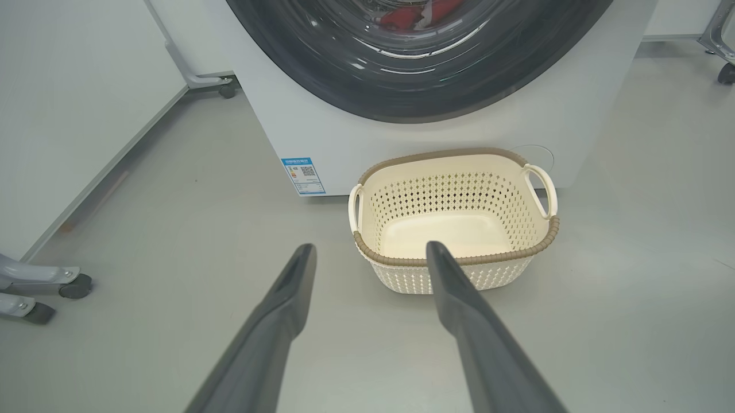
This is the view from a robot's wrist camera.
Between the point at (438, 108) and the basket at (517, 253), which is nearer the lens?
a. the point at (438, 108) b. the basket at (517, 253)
b. the basket at (517, 253)
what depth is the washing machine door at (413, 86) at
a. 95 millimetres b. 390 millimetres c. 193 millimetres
b. 390 millimetres
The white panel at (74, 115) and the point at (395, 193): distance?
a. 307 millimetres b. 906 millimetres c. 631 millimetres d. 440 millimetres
b. 906 millimetres
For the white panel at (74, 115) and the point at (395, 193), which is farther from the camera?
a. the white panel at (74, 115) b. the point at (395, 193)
a. the white panel at (74, 115)
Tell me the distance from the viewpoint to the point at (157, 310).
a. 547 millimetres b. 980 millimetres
a. 547 millimetres
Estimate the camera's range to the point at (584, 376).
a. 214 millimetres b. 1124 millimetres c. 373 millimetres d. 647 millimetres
c. 373 millimetres
